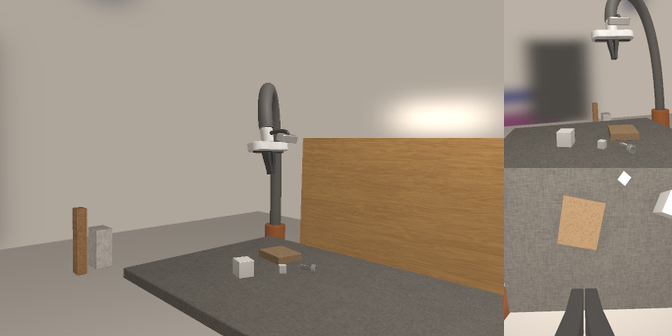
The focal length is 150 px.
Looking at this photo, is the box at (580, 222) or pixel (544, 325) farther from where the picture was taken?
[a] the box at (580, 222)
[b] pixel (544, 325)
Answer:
[b] pixel (544, 325)
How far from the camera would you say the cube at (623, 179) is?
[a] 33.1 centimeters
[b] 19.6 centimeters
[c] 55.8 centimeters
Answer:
[a] 33.1 centimeters
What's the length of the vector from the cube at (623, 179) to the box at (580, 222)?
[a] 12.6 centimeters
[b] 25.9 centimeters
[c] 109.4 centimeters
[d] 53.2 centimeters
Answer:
[a] 12.6 centimeters
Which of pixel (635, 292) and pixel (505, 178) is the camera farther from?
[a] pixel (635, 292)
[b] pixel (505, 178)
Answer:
[a] pixel (635, 292)
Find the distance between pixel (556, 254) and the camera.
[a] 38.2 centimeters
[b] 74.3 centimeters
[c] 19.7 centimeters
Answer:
[a] 38.2 centimeters
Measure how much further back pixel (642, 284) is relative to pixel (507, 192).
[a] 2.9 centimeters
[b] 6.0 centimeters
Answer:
[b] 6.0 centimeters
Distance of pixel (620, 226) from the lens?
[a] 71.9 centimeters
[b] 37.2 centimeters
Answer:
[b] 37.2 centimeters
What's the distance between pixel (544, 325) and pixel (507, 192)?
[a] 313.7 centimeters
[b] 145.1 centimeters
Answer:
[b] 145.1 centimeters
